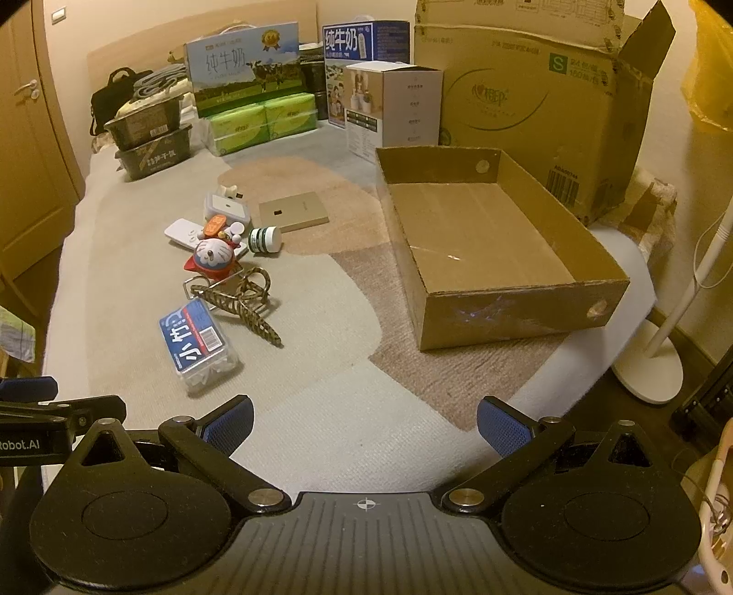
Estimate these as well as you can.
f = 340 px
Prompt: Report the depth value at pixel (372, 291). Roughly is fine.
Response: approx. 35 centimetres

Prompt: Which object has the greater depth, the blue label at pixel (198, 342) or pixel (378, 254)?
Response: pixel (378, 254)

Prompt: Which of the flat tan box at pixel (293, 212) and the Doraemon toy at pixel (213, 258) is at the greater distance from the camera?
Response: the flat tan box

Prompt: What depth would a depth sensor at the camera report for the large cardboard box at pixel (526, 91)? Roughly is fine.
Response: approx. 38 centimetres

Prompt: Estimate the distance between the camera and the white fan stand at pixel (650, 366). Roughly is fine.
Response: approx. 75 centimetres

